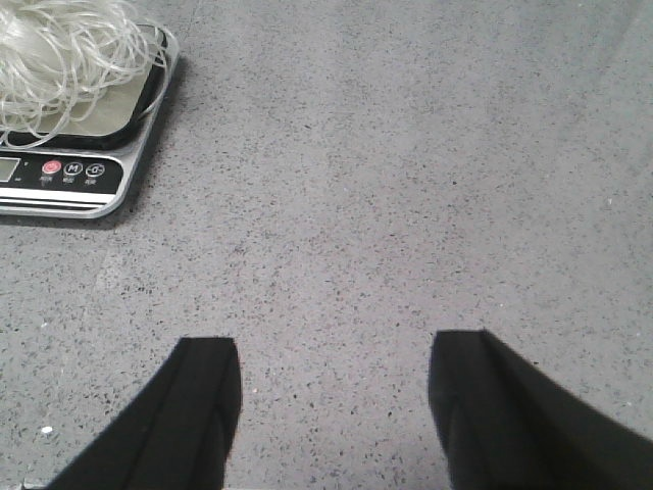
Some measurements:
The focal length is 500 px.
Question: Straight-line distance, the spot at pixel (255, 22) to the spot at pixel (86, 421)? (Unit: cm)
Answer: Looks like 39.9 cm.

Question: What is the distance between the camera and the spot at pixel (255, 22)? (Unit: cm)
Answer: 51.0 cm from the camera.

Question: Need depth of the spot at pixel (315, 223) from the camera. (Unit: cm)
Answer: Somewhere near 35.1 cm.

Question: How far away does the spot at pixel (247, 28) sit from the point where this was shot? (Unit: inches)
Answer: Roughly 19.8 in.

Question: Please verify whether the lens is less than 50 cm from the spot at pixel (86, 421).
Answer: Yes.

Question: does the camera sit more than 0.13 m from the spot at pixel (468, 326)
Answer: Yes.

